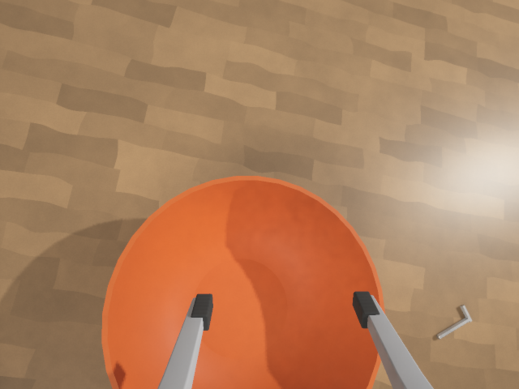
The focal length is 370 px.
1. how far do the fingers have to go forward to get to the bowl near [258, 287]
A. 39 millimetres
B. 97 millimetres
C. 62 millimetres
B. 97 millimetres
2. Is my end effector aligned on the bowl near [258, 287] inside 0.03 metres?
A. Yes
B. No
B. No
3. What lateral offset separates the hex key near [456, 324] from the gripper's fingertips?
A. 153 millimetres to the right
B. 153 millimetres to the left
A. 153 millimetres to the right
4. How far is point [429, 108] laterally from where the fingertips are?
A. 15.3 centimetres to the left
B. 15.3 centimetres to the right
B. 15.3 centimetres to the right
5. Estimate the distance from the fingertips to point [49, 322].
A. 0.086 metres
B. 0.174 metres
B. 0.174 metres
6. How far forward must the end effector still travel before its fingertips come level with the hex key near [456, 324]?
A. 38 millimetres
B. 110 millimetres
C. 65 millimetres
B. 110 millimetres
